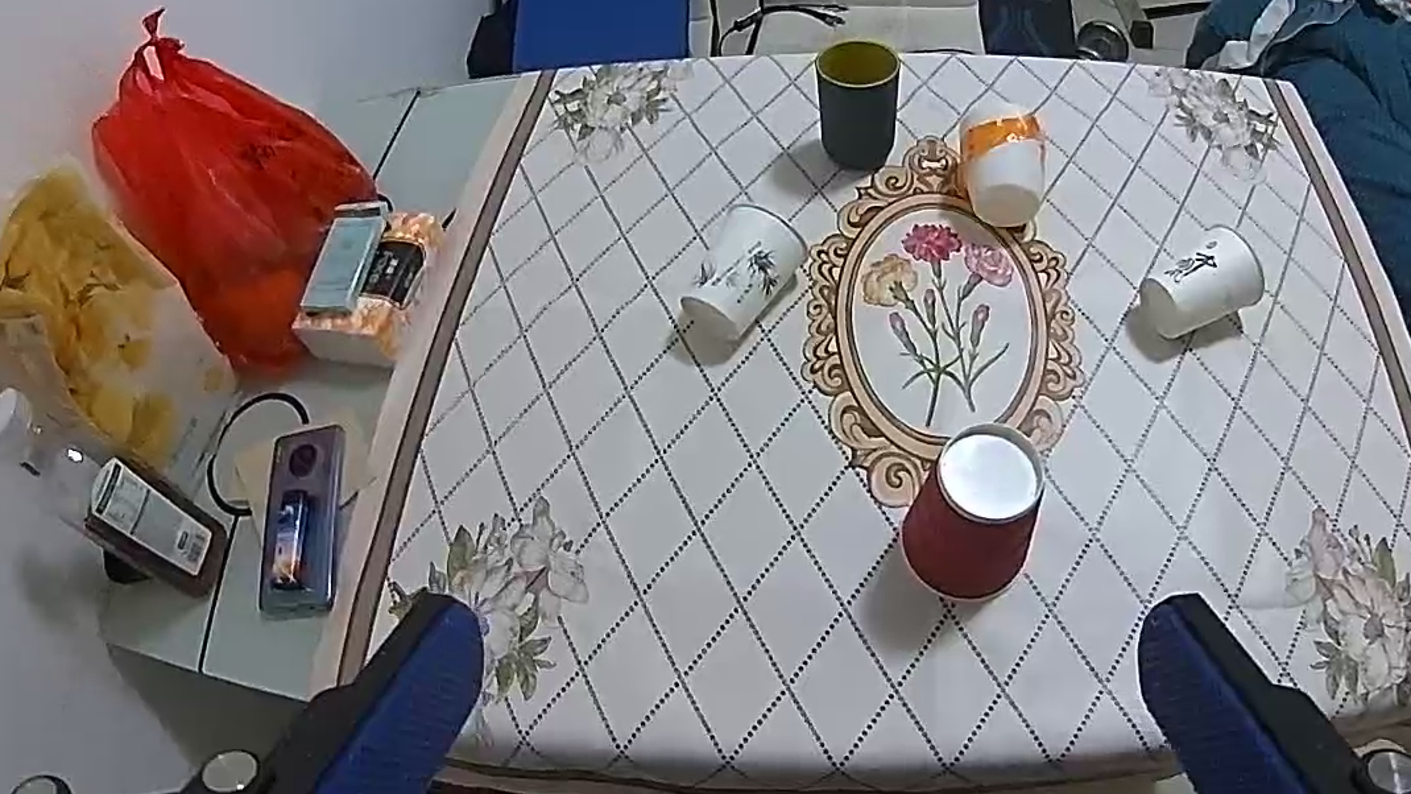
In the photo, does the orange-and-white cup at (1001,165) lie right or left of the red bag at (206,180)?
Right

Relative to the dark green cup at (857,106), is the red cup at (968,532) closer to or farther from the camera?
Closer

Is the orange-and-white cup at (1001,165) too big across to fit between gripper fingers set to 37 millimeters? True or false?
True

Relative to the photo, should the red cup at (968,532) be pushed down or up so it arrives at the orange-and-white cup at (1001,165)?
Up

